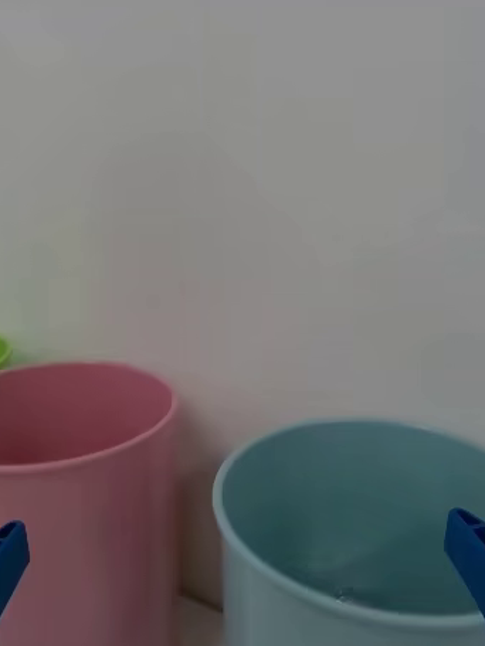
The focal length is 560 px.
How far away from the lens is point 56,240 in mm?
452

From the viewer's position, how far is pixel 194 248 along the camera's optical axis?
0.394 meters

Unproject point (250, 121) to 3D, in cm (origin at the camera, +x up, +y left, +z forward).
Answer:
(12.4, -0.5, 35.6)

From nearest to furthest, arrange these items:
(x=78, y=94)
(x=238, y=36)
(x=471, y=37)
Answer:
(x=471, y=37) → (x=238, y=36) → (x=78, y=94)

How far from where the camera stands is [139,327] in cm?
43.4

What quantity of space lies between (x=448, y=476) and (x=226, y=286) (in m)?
0.188

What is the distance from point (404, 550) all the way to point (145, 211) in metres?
0.288

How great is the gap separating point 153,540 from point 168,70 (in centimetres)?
30.5

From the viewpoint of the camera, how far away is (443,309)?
0.325 m

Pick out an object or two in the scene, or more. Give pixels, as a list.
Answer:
- can [343,594]

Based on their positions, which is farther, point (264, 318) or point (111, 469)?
point (264, 318)

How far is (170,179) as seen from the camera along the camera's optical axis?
390 millimetres

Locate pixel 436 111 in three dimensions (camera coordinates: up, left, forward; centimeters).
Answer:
(11.2, -10.3, 30.7)

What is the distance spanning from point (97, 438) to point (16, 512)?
14.1 cm

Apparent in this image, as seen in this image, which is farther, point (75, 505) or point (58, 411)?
point (58, 411)

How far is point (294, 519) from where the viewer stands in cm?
34.1

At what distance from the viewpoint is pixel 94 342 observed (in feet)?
1.513

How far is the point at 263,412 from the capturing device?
401 mm
